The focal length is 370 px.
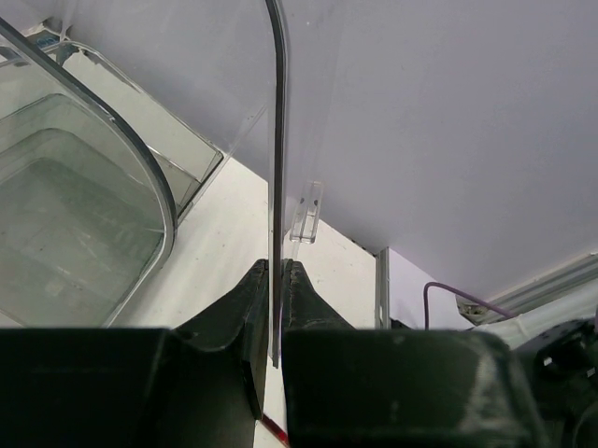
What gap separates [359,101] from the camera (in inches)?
24.04

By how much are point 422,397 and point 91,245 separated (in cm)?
46.6

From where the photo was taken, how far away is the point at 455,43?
52.5 cm

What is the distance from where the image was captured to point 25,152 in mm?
435

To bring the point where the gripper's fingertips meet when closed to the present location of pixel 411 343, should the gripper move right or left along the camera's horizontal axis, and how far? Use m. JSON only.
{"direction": "right", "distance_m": 0.016}

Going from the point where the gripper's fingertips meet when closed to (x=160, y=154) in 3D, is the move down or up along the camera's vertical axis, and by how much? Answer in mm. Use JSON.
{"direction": "up", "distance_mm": 129}

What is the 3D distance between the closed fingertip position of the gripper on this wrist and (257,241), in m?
0.429

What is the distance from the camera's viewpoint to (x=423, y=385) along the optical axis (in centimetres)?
3.1

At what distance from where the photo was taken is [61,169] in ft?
1.499

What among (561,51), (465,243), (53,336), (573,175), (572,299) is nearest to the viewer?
(53,336)

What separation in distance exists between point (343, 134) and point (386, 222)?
0.716 feet

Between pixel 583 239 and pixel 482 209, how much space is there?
20.4 cm

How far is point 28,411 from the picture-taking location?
0.030m

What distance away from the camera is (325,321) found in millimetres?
83

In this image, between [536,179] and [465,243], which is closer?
[536,179]

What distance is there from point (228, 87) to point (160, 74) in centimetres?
12.4

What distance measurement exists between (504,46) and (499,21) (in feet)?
0.116

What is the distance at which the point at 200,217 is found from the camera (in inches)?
20.98

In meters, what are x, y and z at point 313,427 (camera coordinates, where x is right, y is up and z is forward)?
(0.002, -0.016, 0.029)

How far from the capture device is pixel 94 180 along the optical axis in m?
0.473

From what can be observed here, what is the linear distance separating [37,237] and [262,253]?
0.290m

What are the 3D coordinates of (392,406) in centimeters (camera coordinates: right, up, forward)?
(0.8, -1.5, 3.0)

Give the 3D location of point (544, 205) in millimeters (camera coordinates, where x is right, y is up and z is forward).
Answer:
(464, 40, 668)

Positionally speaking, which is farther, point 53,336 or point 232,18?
point 232,18

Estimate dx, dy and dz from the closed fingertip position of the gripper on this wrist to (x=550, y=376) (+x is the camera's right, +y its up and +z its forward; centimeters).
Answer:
(17.2, -7.9, 8.4)

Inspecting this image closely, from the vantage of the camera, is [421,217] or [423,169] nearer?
[423,169]

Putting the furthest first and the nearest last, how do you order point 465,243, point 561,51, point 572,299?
point 465,243 > point 561,51 > point 572,299
